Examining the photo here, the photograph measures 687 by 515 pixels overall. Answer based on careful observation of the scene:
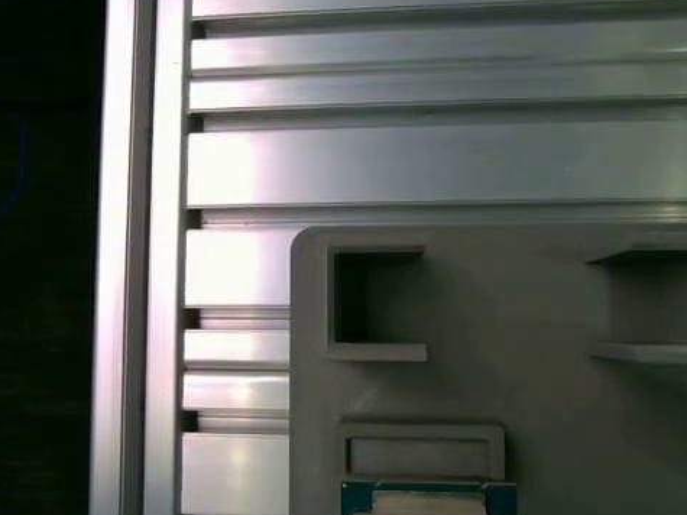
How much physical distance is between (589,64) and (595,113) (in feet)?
0.065

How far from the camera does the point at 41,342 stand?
1117 millimetres

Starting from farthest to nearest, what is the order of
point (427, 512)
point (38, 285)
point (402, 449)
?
point (38, 285) → point (402, 449) → point (427, 512)

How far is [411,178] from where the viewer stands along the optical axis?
0.749ft

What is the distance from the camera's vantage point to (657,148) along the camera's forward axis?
23.0 centimetres

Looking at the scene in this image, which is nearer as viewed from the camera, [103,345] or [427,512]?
[427,512]

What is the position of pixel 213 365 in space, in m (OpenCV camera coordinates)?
(-0.052, 0.043, 0.225)

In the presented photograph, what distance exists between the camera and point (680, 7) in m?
0.234

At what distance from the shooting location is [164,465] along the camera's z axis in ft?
0.702

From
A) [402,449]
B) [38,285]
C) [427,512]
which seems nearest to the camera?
[427,512]

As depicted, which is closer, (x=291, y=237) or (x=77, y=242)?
(x=291, y=237)

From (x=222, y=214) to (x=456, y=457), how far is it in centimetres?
13.1

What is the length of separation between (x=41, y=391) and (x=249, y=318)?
3.532 ft

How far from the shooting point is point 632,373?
218 mm

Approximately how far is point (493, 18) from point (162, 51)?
0.446 ft

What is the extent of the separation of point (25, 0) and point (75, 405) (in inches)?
33.06

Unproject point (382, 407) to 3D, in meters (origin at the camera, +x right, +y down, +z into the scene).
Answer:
(0.014, 0.056, 0.214)

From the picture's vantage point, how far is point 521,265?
0.718 feet

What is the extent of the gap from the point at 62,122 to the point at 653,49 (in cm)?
115.8

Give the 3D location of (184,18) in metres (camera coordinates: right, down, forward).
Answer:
(-0.067, -0.100, 0.238)

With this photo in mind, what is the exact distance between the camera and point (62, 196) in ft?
3.715

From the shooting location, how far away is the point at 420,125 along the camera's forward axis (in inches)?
9.12

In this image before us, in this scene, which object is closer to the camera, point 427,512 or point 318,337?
point 427,512
